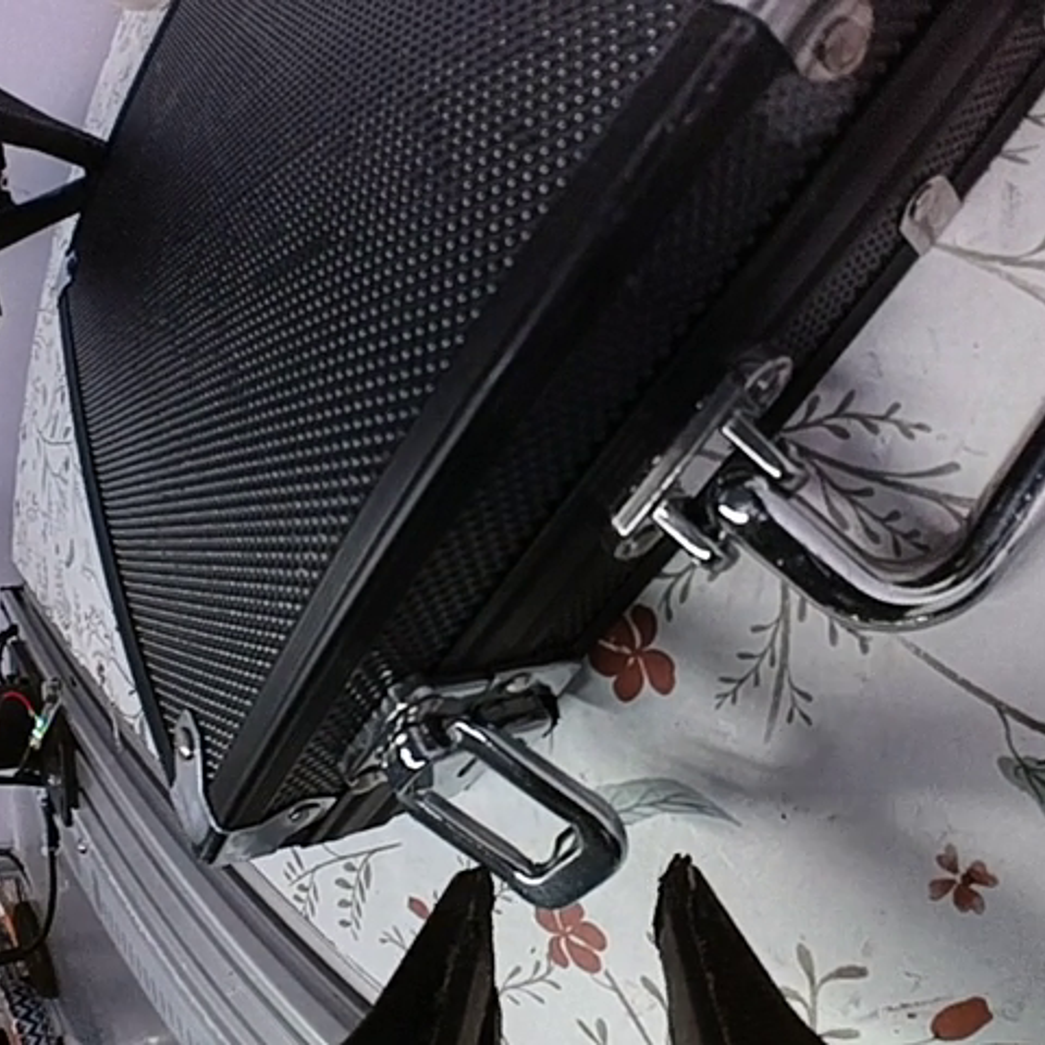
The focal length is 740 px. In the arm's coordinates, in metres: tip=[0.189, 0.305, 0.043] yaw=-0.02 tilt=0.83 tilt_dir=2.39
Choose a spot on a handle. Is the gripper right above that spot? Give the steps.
Handle: at (874, 597)
Where the gripper would land: (610, 877)
Offset right in the image ~ 0.035 m
Offset up in the image ~ 0.040 m
Image right, in the arm's axes = (cos(yaw), sin(yaw)) = (cos(-0.02), sin(-0.02)) = (1.000, -0.020)
Image up, in the arm's axes = (-sin(yaw), cos(yaw)) = (0.020, 1.000)
Move = offset right * image right + offset up * image up = 0.035 * (1.000, -0.020) + 0.040 * (0.020, 1.000) = (0.036, 0.039) m
New position = tip + move = (0.189, 0.305) + (0.036, 0.039) = (0.225, 0.344) m
Length of the move = sqrt(0.036**2 + 0.039**2) = 0.053 m
Lined up (within 0.02 m)? 0.053 >= 0.02, so no
